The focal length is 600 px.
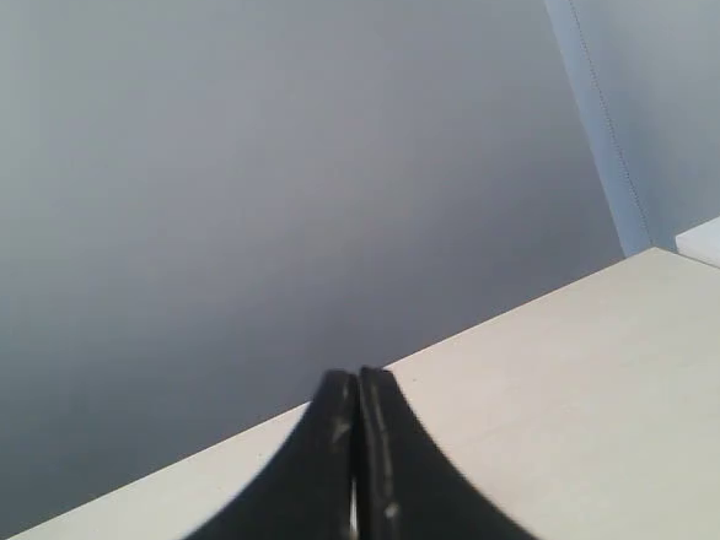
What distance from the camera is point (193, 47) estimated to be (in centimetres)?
79.7

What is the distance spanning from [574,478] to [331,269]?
0.531 m

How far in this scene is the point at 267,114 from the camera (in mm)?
835

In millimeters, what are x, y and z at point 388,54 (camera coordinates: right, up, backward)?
(40, 302, -840)

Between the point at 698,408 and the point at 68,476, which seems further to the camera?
the point at 68,476

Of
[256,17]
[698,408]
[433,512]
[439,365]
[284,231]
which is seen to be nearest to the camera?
[433,512]

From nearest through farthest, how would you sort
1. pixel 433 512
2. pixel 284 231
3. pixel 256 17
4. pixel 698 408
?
pixel 433 512 < pixel 698 408 < pixel 256 17 < pixel 284 231

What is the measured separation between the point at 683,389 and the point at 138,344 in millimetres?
708

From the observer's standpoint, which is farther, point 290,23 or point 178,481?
point 290,23

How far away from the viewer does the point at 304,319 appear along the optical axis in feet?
3.007

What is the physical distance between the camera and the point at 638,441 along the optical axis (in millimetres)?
438

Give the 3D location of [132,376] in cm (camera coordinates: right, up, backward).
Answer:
(-33.4, -15.5, -90.0)

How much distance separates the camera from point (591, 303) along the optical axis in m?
0.645

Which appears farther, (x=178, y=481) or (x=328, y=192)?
(x=328, y=192)

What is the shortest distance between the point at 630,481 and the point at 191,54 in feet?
2.312

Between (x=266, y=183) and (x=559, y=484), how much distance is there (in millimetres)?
576

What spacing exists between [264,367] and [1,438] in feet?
1.267

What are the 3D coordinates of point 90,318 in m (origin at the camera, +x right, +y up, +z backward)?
(-0.383, -0.069, -0.871)

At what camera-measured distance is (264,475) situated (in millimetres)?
80

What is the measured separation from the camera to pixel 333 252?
89.7 centimetres

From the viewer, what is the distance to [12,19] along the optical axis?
29.80 inches

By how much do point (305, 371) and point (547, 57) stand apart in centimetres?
59.1

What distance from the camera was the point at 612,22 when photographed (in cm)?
83.2
